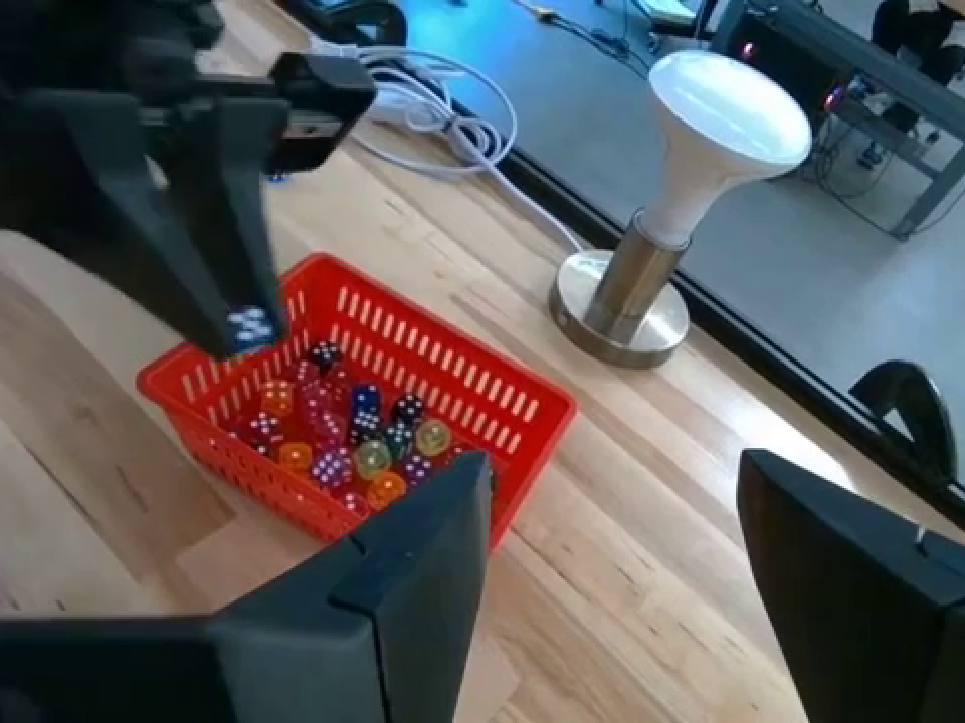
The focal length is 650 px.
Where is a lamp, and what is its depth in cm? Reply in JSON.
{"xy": [734, 123], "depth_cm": 33.4}
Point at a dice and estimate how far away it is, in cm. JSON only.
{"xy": [322, 354], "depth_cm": 33.5}
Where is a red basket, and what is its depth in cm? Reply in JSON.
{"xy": [505, 410], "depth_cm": 32.9}
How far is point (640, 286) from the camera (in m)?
0.42
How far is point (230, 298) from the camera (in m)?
0.21
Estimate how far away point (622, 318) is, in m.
0.44
